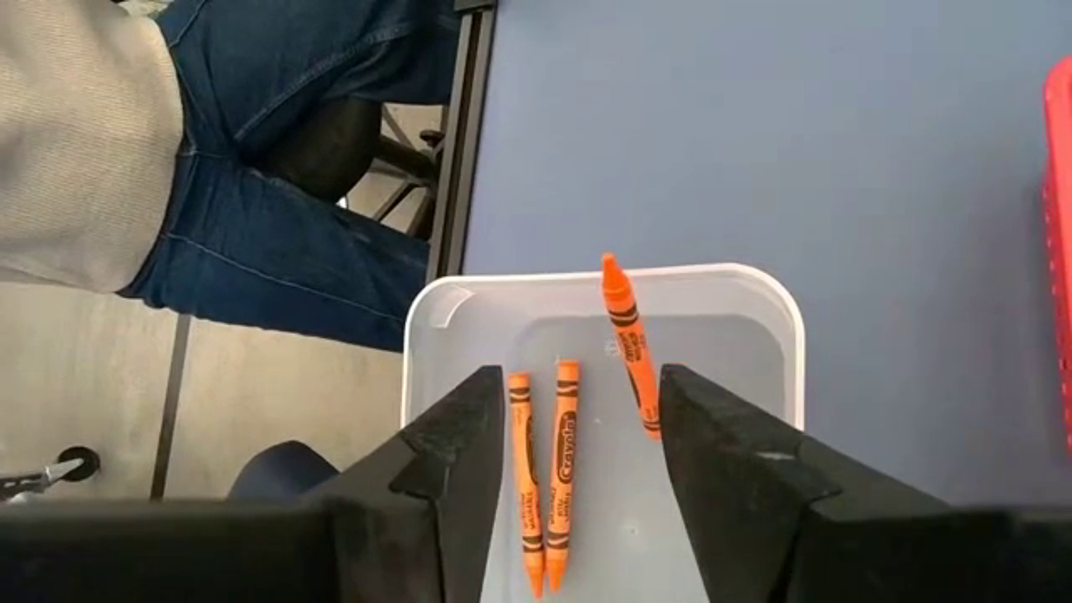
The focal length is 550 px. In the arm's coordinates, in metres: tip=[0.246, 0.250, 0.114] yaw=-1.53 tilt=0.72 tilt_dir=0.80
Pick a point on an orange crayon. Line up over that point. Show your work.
Orange crayon: at (620, 300)
Where the gripper would land: (713, 384)
Offset right in the image ≈ -0.008 m
Offset up in the image ≈ 0.023 m
Image right, in the arm's axes = (cos(yaw), sin(yaw)) = (cos(-1.53), sin(-1.53)) = (0.041, -0.999)
Image up, in the arm's axes = (-sin(yaw), cos(yaw)) = (0.999, 0.041)
Move = offset right × image right + offset up × image up = -0.008 × (0.041, -0.999) + 0.023 × (0.999, 0.041) = (0.023, 0.009) m
New position = tip + move = (0.246, 0.250) + (0.023, 0.009) = (0.269, 0.259) m
Length of the move = √(0.023² + 0.009²) = 0.025 m
Already lined up (within 0.02 m)? 0.025 ≥ 0.02, so no
